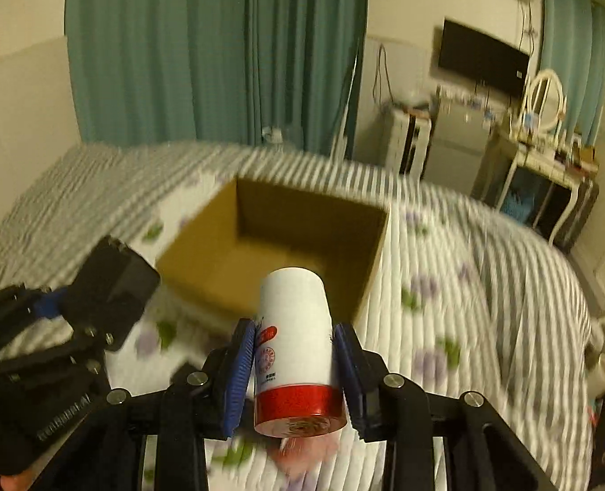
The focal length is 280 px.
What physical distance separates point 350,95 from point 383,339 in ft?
6.601

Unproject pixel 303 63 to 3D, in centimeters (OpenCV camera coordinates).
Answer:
(1.8, -141.7, 179.3)

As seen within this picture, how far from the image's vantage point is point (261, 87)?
195.7 centimetres

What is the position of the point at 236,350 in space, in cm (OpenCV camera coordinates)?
(-2.3, 3.6, 8.8)

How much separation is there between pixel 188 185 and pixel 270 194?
0.222m

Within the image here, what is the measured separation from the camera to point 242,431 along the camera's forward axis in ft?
0.779

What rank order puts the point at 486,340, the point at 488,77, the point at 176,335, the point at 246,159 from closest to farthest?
1. the point at 486,340
2. the point at 176,335
3. the point at 246,159
4. the point at 488,77

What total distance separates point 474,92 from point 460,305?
2.014 m

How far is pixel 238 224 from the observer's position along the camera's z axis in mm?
422

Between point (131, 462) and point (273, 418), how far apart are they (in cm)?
4.8

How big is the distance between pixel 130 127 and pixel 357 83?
5.177ft

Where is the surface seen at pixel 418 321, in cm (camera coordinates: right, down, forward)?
(15.1, 9.7, 32.3)

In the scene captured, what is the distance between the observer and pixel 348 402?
77 mm

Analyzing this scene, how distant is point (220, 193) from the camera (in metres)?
0.349

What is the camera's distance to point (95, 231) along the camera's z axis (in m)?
0.339

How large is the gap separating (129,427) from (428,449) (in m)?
0.077

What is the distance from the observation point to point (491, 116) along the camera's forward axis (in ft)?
4.374

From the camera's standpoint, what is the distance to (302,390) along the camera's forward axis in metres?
0.081

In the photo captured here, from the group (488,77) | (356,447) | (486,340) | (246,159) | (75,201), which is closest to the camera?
(356,447)

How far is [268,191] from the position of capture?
37.1cm

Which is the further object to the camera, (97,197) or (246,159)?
(246,159)

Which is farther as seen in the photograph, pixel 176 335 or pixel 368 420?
pixel 176 335

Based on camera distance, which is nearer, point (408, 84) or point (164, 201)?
point (164, 201)
